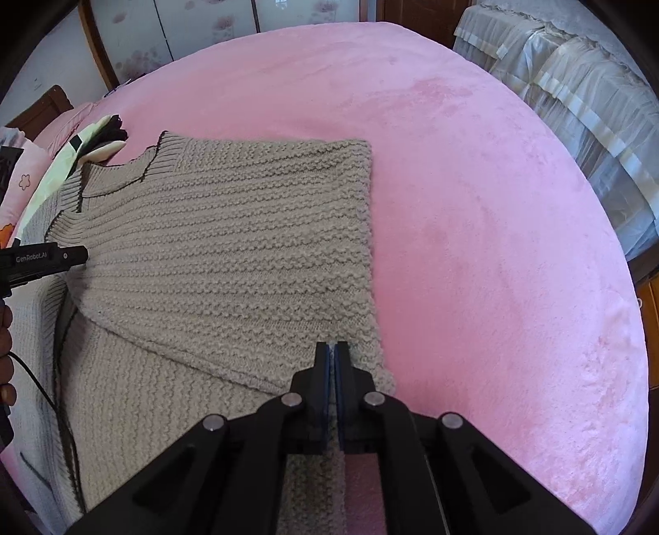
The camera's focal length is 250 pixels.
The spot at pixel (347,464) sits 97 mm from the camera.
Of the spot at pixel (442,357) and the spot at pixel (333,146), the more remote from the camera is the spot at pixel (333,146).
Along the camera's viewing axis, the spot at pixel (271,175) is 168 mm out.
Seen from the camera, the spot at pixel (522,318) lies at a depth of 118 mm.
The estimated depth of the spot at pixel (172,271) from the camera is 143 mm.
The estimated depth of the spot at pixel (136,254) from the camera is 151 mm.
